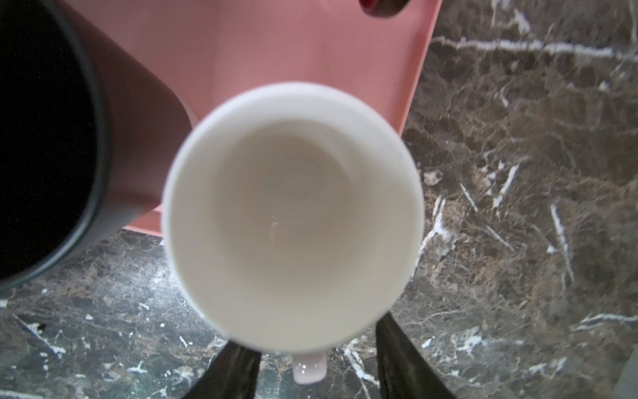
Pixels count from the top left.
- Please estimate how far the pink tray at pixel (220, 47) lies ahead of the gripper tips along its pointing axis.
A. 67 mm B. 39 mm C. 192 mm D. 113 mm
- D.
- Relative to the hand, does the pink tray fall on the left or right?
A. left B. right
- A.
- vertical offset of the pink tray from the tool axis in the gripper frame?
A. up: 104 mm B. down: 104 mm
- A.
